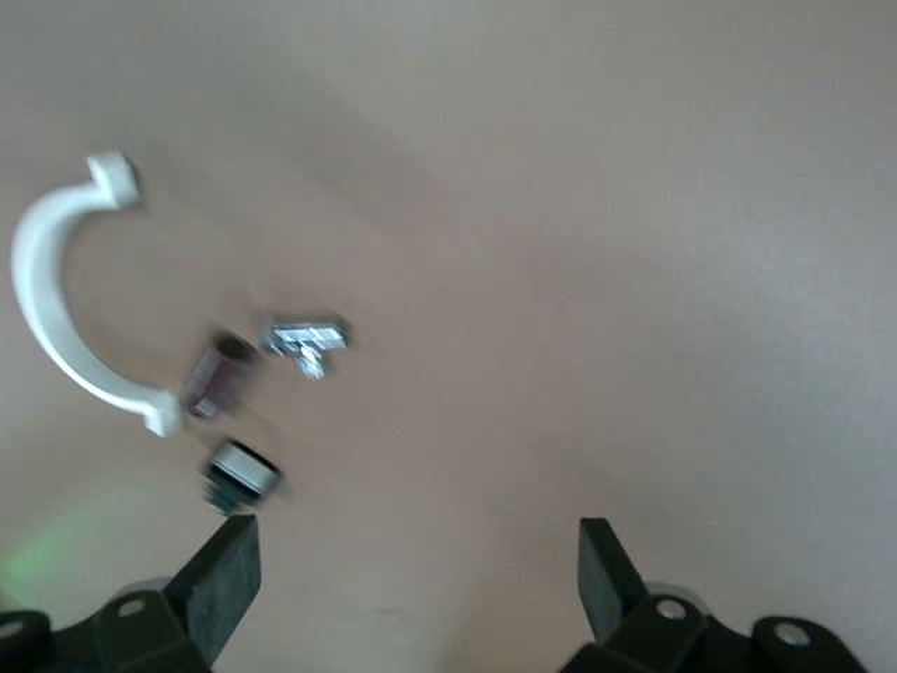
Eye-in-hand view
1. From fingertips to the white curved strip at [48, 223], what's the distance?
Approximately 36.3 centimetres
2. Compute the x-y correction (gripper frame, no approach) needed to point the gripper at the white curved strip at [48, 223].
26.6 centimetres left, 12.5 centimetres up
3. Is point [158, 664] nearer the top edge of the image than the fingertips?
No
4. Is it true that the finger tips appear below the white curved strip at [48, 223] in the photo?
Yes
